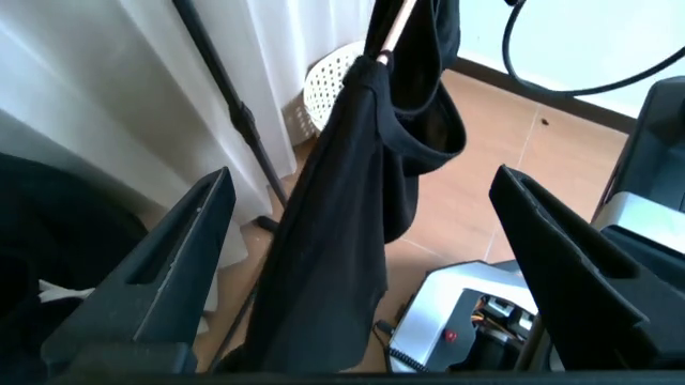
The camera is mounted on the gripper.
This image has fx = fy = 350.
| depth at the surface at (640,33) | 1.081 meters |
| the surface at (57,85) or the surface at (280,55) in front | The surface at (57,85) |
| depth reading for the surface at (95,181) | 0.555 meters |
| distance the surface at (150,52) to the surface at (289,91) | 0.615 meters |
